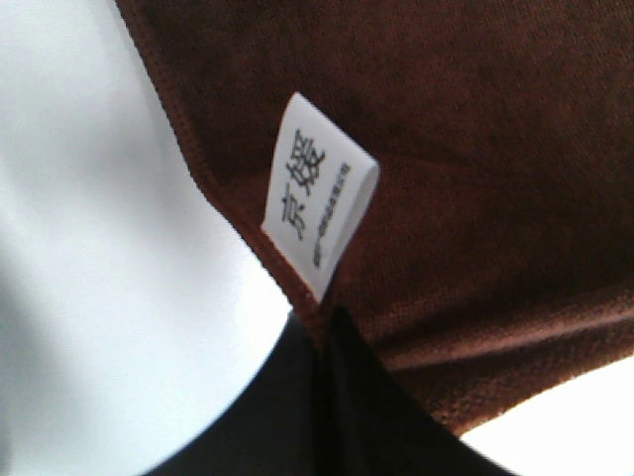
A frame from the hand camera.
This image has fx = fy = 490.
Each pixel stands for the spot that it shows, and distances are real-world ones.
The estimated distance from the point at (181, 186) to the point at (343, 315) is 7 cm.
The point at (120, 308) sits 17 cm from the camera.
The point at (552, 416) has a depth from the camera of 24 cm.
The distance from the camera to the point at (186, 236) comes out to 16 cm.
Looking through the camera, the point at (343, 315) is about 11 cm away.
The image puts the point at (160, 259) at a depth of 17 cm.
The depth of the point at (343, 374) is 9 cm.
